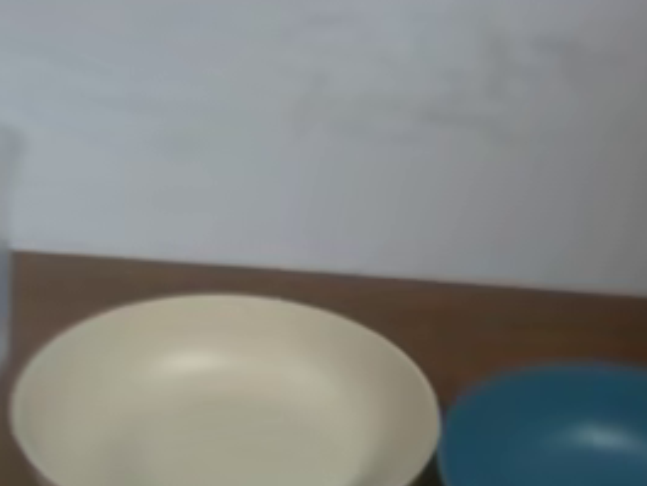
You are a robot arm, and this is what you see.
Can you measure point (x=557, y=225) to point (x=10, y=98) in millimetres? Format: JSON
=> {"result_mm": 426}
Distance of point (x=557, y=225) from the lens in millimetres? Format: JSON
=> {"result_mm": 626}
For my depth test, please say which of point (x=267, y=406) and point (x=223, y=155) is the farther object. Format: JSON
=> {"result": "point (x=223, y=155)"}
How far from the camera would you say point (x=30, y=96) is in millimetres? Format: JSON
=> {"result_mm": 581}
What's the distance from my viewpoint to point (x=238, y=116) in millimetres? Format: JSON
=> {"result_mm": 589}
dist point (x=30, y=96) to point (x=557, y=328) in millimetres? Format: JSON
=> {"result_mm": 422}
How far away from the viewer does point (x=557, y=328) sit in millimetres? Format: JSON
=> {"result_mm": 579}
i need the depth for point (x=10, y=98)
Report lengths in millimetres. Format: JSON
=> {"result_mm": 582}
